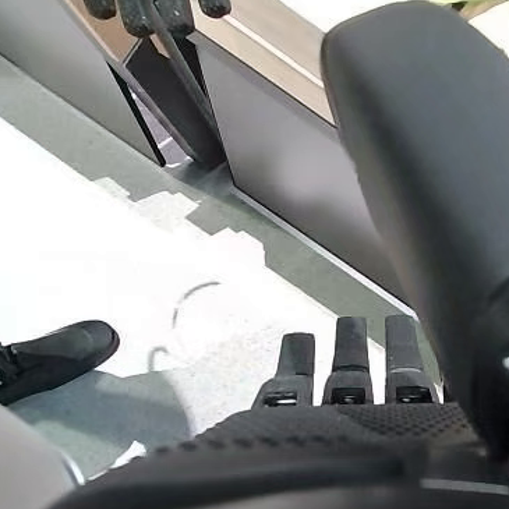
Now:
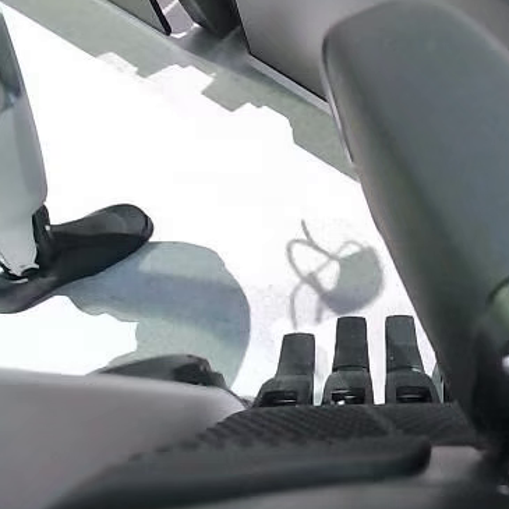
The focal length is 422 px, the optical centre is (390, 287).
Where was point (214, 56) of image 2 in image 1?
[201, 185]
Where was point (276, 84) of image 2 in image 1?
[255, 212]
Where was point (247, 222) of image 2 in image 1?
[209, 341]
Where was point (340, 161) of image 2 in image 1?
[309, 283]
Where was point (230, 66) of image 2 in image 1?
[215, 194]
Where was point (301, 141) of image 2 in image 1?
[273, 264]
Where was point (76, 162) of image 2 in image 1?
[55, 276]
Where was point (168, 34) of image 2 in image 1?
[162, 165]
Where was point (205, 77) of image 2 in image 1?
[191, 203]
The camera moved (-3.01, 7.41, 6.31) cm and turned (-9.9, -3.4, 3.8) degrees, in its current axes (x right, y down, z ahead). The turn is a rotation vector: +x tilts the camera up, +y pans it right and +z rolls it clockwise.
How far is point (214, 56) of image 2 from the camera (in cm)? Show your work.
Same point in image 1: (201, 185)
Lens distortion: small
With the camera's turn undone = (201, 185) rotated by (9.9, 3.4, -3.8) degrees = (212, 120)
Parallax in y = 120 − 56 = 64 px
Pixels from centre = 120 − 287 = -167 px
Depth = (focal length × move down − pixels from centre × move ahead) / parallax = (422 × 7.41 − (-167) × 6.31) / 64 = (3127.02 − (-1053.77)) / 64 = 4180.79 / 64 = 65.3 cm
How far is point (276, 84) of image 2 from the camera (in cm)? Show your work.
Same point in image 1: (255, 212)
Lens distortion: small
With the camera's turn undone = (255, 212) rotated by (9.9, 3.4, -3.8) degrees = (270, 144)
Parallax in y = 144 − 84 = 60 px
Pixels from centre = 144 − 287 = -143 px
Depth = (focal length × move down − pixels from centre × move ahead) / parallax = (422 × 7.41 − (-143) × 6.31) / 60 = (3127.02 − (-902.33)) / 60 = 4029.35 / 60 = 67.2 cm
